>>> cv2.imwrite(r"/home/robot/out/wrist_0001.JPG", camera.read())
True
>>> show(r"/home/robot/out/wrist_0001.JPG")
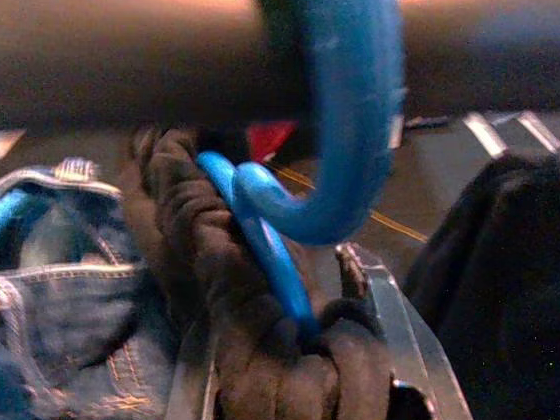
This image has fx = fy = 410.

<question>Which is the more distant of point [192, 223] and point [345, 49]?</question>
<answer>point [192, 223]</answer>
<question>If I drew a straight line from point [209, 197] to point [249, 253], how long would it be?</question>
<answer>3 centimetres</answer>
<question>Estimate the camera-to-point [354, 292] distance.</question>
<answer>9 centimetres</answer>
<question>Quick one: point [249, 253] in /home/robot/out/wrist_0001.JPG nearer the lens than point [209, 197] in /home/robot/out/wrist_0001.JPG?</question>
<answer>yes</answer>
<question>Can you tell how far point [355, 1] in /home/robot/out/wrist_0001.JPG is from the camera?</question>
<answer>6 centimetres</answer>
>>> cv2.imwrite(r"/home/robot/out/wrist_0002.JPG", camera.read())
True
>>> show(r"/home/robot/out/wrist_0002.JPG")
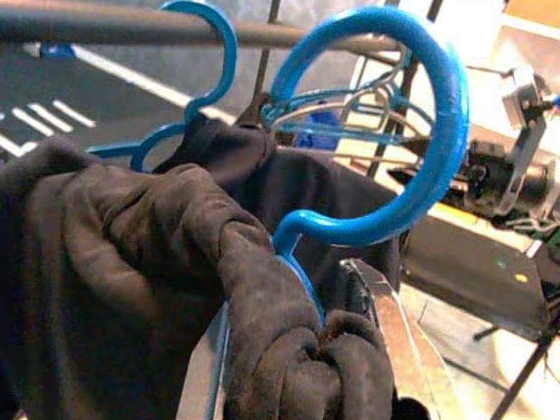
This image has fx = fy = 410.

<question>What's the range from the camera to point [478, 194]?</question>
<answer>37 centimetres</answer>
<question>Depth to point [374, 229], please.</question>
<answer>10 centimetres</answer>
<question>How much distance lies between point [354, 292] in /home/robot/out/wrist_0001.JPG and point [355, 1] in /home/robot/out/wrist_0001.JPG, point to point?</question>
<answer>6 centimetres</answer>
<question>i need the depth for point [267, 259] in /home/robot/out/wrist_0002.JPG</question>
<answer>9 centimetres</answer>
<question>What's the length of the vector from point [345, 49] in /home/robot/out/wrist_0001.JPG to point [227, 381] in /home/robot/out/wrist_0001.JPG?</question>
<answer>6 centimetres</answer>
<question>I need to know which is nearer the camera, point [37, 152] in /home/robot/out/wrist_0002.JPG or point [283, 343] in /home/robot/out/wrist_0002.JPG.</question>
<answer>point [283, 343] in /home/robot/out/wrist_0002.JPG</answer>
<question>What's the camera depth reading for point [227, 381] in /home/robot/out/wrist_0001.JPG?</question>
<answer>6 centimetres</answer>
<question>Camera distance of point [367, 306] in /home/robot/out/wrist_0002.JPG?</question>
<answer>9 centimetres</answer>
